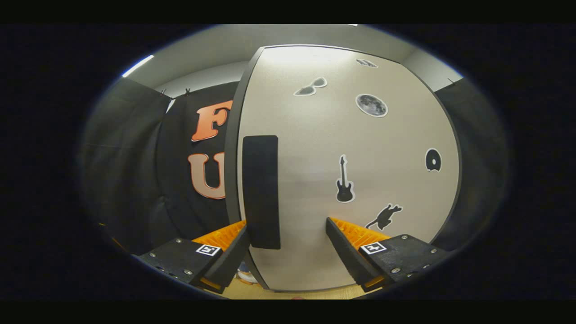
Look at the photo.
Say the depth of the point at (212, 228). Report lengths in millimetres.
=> 529 mm
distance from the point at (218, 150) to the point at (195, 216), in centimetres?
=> 39.1 cm
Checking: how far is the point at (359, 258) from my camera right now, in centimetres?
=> 6.3 cm
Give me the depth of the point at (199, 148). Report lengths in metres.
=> 0.642 m
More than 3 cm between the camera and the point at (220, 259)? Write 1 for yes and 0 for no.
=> 1
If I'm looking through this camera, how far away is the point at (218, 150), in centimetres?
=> 65.0 cm
